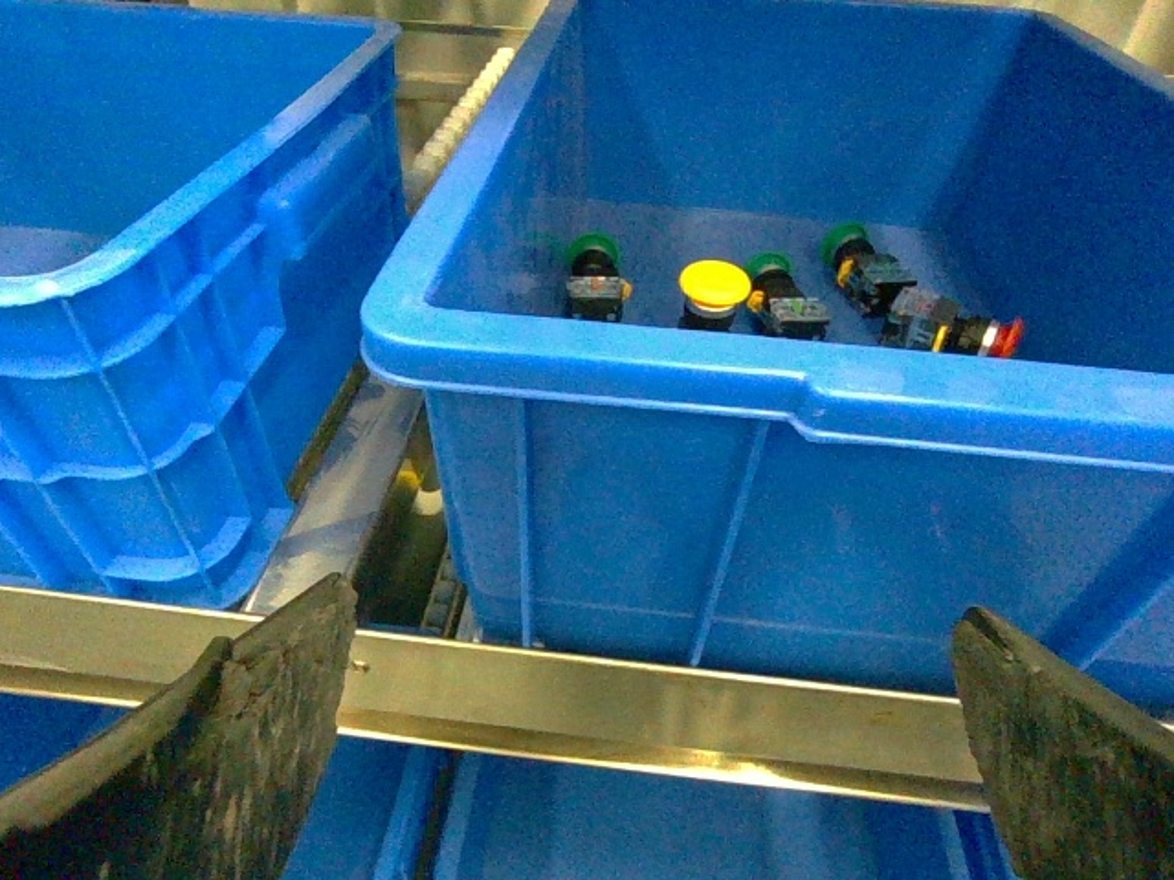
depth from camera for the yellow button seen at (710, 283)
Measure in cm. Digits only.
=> 42.0
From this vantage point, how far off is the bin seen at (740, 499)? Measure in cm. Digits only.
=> 21.4
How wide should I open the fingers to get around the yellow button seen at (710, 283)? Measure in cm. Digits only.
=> 4.1
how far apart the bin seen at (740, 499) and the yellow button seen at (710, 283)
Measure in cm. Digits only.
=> 23.5
